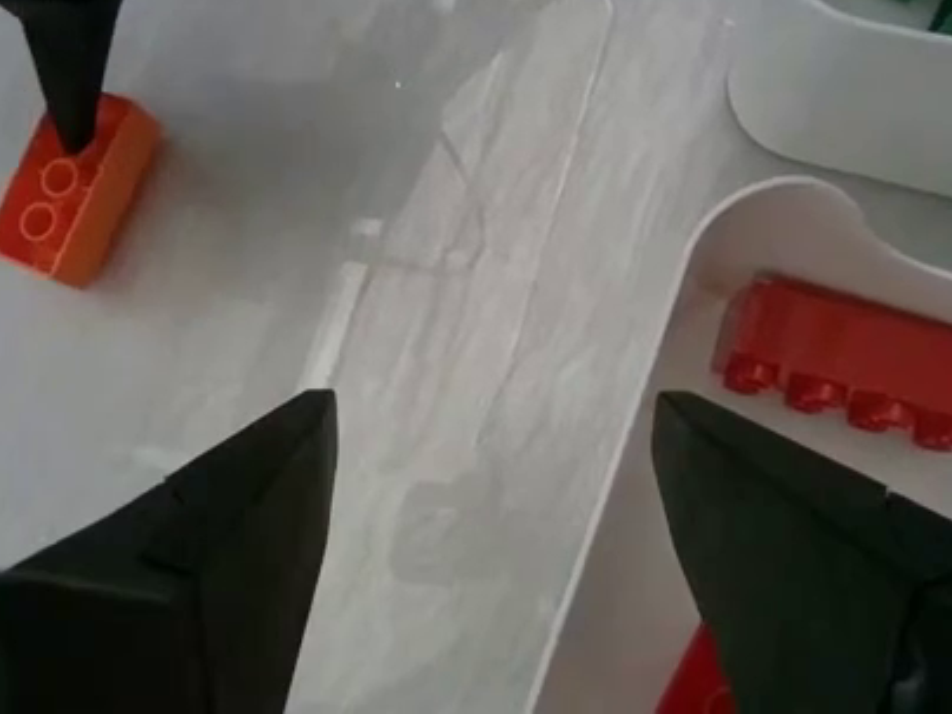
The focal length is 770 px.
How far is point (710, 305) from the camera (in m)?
0.23
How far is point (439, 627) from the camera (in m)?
0.22
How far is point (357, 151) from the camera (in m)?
0.26
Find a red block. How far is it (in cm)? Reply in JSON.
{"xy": [880, 359], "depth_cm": 18.3}
